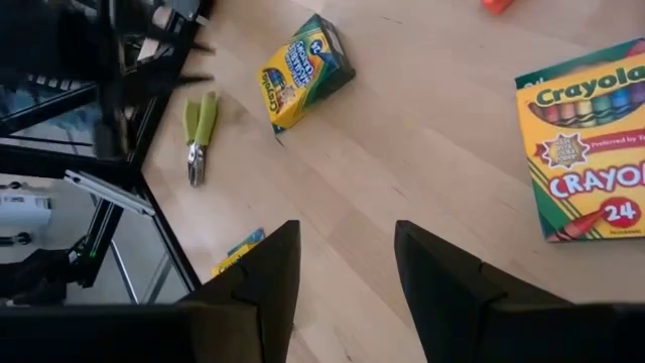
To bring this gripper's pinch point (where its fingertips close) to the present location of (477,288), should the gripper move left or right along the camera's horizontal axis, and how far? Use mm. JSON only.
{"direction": "right", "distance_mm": 20}

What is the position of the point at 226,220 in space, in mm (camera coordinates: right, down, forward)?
(-124, 53, 428)

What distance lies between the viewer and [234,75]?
453 mm

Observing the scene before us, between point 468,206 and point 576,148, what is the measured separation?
0.08 metres

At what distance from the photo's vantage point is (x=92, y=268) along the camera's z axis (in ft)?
2.21

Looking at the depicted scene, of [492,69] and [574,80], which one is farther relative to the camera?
[492,69]

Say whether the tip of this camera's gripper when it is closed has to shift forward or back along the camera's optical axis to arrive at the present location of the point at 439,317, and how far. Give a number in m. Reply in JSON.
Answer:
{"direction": "back", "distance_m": 0.033}

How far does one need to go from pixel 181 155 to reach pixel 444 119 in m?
0.41

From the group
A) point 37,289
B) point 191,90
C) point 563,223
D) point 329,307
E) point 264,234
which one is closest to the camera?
point 563,223

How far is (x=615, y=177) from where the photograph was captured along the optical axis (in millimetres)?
175

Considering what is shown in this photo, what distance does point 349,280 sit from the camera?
0.993ft

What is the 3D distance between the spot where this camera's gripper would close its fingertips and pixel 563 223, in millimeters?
151

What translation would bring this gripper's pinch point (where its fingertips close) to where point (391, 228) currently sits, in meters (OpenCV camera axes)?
(0.050, 0.024, 0.174)

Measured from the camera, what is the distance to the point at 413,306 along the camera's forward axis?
3.57 inches

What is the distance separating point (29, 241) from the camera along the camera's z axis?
3.66 metres

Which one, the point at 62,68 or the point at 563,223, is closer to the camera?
the point at 563,223

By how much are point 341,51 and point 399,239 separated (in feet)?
0.88

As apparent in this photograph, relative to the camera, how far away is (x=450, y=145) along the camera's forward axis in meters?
0.26

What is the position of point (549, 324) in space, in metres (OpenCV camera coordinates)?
(0.032, 0.020, 0.045)

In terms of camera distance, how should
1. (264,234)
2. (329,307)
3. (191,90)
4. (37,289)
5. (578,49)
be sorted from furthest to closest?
(37,289)
(191,90)
(264,234)
(329,307)
(578,49)

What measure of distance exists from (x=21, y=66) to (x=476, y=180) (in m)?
0.33

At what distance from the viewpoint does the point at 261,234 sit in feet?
1.25

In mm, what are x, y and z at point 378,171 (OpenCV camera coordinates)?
(52, -7, 297)

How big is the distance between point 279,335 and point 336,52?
289mm

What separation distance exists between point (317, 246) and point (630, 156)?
0.798 ft

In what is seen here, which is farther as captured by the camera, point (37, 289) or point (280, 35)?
point (37, 289)

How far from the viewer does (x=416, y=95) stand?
0.925ft
